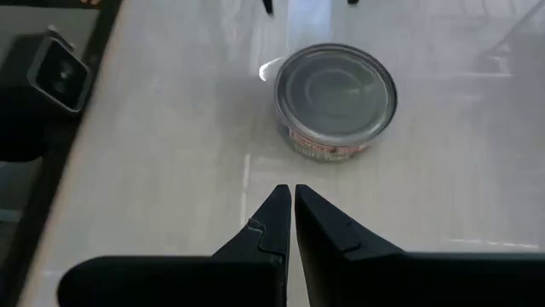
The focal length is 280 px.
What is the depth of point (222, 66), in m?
0.251
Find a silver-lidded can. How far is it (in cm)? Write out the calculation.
Location: (335, 96)
Endpoints: (276, 102), (396, 102)
Size in pixels = 396 - 276 = 120 px
Actual size ≈ 8.3 cm
Depth = focal length × actual size / size in pixels = 280 × 8.3 / 120 = 19.4 cm
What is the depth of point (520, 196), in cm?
19.9
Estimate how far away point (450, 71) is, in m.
0.244
